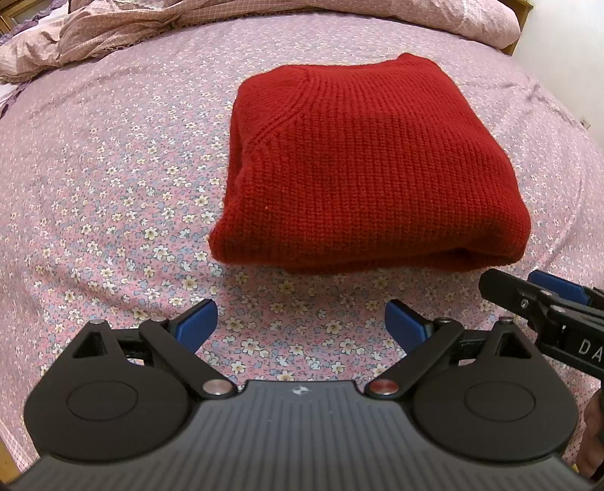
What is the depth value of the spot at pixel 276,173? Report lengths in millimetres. 143 millimeters.
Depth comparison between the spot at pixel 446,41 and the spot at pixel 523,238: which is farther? The spot at pixel 446,41.
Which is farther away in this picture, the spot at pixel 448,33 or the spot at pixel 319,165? The spot at pixel 448,33.
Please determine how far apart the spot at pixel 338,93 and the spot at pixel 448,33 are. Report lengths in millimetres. 751 millimeters.
